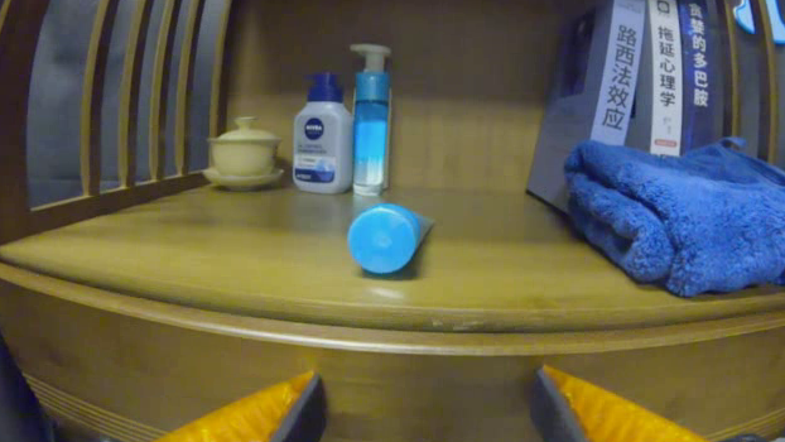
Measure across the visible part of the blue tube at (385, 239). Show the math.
True size ≈ 3.3 cm
Endpoints: (352, 220), (415, 256)
Apparent size = √((415 - 352)² + (256 - 220)²) = 73 px
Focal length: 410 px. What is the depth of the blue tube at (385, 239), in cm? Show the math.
Depth = focal length × true size / apparent size = 410 × 3.3 / 73 = 18.5 cm
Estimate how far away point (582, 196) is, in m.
0.251
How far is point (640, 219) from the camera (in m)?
0.193
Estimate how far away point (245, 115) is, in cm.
49.2
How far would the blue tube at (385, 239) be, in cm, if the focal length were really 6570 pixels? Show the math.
Depth = focal length × true size / apparent size = 6570 × 3.3 / 73 = 297.0 cm
